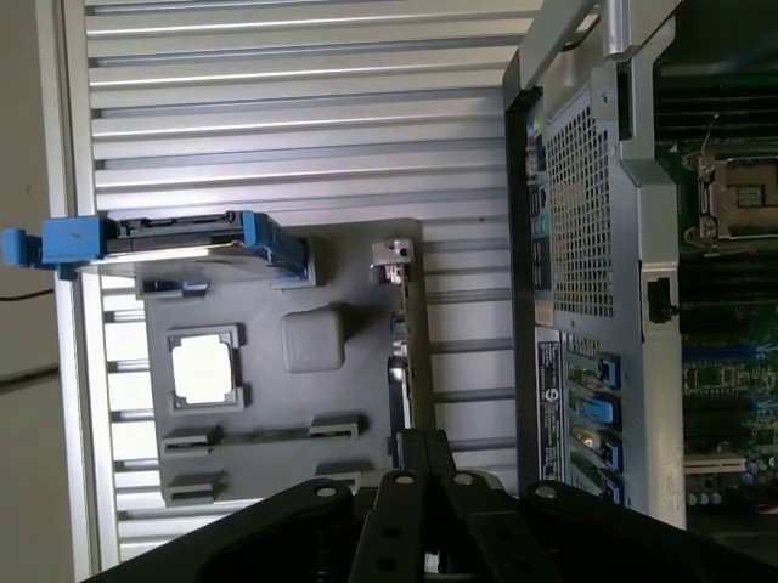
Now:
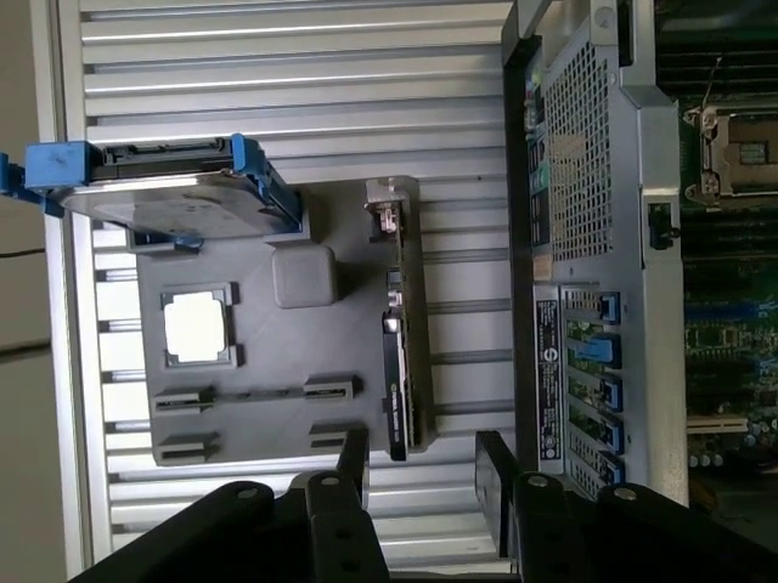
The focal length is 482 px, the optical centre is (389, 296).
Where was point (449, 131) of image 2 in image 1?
[451, 174]
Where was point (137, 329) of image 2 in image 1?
[145, 369]
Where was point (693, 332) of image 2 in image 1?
[692, 372]
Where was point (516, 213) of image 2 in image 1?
[517, 255]
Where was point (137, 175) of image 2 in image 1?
[150, 247]
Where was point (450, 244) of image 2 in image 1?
[453, 284]
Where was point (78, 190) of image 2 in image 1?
[93, 261]
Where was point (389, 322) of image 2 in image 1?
[394, 371]
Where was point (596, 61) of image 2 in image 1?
[596, 129]
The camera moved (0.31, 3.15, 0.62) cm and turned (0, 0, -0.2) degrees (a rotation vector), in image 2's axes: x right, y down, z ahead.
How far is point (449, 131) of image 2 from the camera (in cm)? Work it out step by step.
In image 1: (451, 174)
Lens distortion: small
Corrected for the turn = (451, 174) rotated by (0, 0, 0.2) degrees = (451, 174)
Shift in y = 174 − 131 = 43 px
Pixels from centre = 174 − 296 = -122 px
Depth = (focal length × move down − pixels from centre × move ahead) / shift = (482 × 3.15 − (-122) × 0.62) / 43 = (1518.3 − (-75.64)) / 43 = 1593.94 / 43 = 37.1 cm
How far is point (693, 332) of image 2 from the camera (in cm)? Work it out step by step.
In image 1: (692, 372)
Lens distortion: small
Corrected for the turn = (692, 372) rotated by (0, 0, 0.2) degrees = (692, 373)
Shift in y = 373 − 332 = 41 px
Pixels from centre = 373 − 296 = 77 px
Depth = (focal length × move down − pixels from centre × move ahead) / shift = (482 × 3.15 − 77 × 0.62) / 41 = (1518.3 − 47.74) / 41 = 1470.56 / 41 = 35.9 cm
